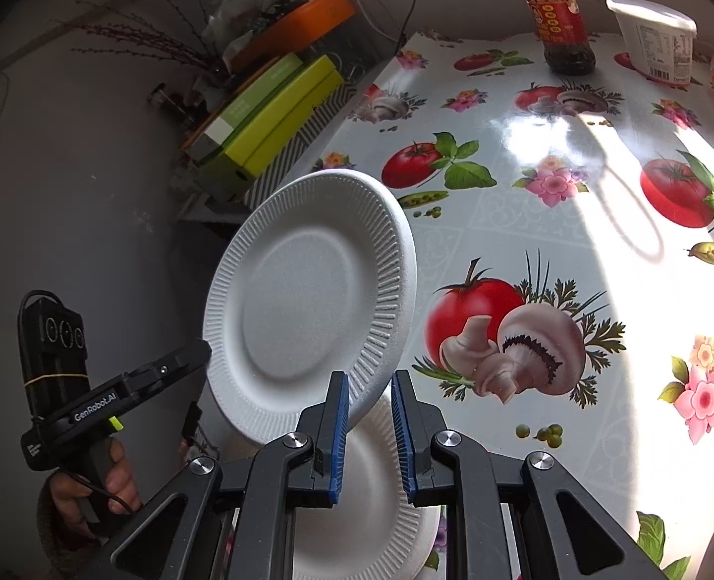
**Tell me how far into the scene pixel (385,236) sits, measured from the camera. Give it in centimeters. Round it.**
14 centimeters

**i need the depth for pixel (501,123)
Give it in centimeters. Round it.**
24 centimeters

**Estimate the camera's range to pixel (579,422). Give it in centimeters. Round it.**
11 centimeters

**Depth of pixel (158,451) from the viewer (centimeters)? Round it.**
85 centimeters

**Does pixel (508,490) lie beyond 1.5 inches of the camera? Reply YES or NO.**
YES

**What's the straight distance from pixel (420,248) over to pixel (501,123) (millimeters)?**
159 millimeters

